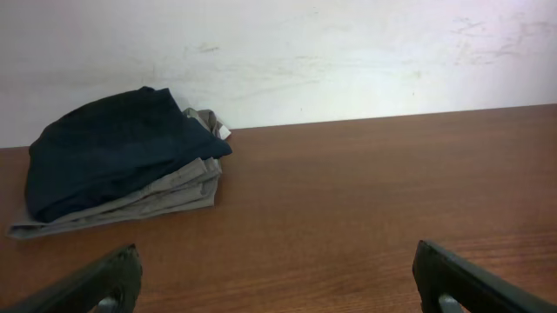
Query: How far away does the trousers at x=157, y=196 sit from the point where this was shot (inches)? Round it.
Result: 15
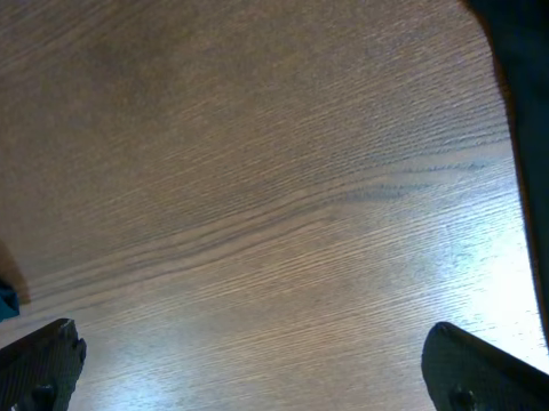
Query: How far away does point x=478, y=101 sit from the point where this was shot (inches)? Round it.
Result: 9
